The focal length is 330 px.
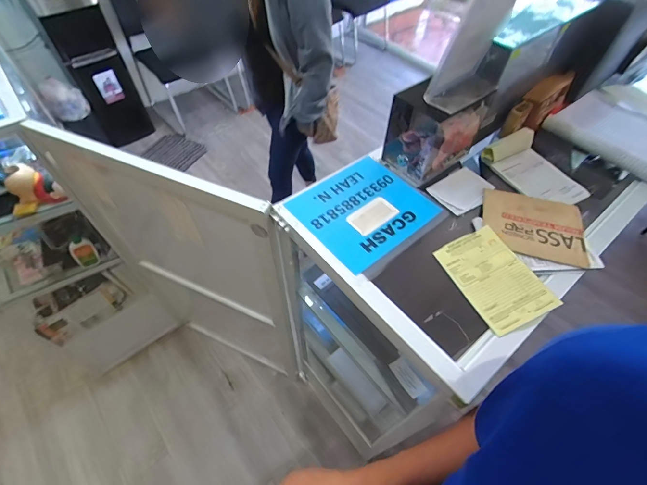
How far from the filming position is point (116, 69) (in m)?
1.864

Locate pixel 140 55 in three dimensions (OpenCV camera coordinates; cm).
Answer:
(-109.7, -111.7, 198.6)

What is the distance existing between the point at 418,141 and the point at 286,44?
704 millimetres

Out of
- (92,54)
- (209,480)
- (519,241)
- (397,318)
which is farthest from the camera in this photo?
(92,54)

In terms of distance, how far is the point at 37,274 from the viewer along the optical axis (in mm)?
957

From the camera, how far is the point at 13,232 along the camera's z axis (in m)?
1.088

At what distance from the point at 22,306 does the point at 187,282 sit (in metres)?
1.072

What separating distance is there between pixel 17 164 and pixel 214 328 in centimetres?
81.8

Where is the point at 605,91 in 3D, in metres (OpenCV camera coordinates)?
(0.634, -0.341, 0.750)

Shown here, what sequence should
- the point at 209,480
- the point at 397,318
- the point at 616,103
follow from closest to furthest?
1. the point at 397,318
2. the point at 616,103
3. the point at 209,480

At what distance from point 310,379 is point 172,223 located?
888 millimetres

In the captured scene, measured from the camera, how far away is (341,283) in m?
0.505

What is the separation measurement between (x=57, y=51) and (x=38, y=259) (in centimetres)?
132.1

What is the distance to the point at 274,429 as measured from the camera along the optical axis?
1.274 m

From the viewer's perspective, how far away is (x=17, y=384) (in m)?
1.351

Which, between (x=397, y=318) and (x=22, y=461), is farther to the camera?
(x=22, y=461)

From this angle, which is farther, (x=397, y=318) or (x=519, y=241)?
(x=519, y=241)

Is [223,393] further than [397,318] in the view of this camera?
Yes

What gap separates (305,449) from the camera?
1240 millimetres

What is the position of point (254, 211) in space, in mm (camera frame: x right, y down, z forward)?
(-117, -53, 564)

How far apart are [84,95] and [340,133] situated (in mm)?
1476

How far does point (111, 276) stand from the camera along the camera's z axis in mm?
1146

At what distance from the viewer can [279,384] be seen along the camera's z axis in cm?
136.2
